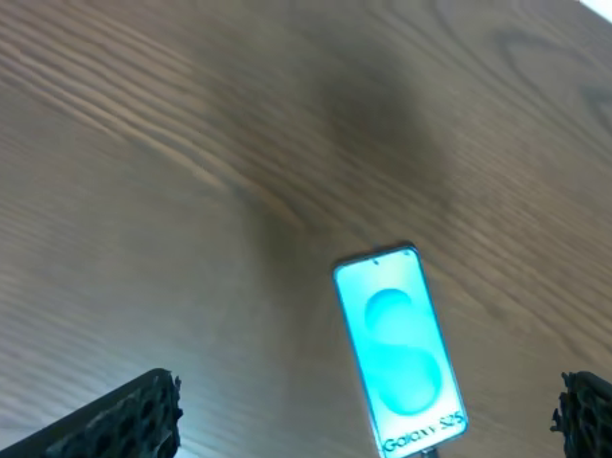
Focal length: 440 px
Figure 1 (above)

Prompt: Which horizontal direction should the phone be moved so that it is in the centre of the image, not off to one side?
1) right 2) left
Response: 2

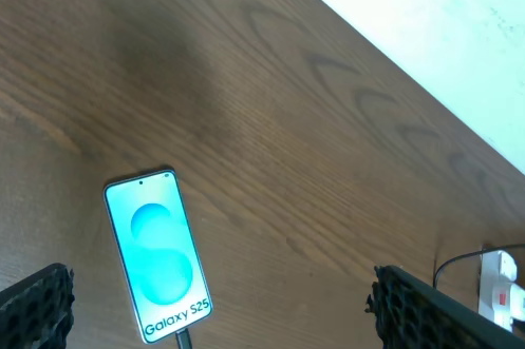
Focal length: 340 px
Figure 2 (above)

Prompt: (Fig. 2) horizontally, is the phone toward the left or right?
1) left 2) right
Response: 1

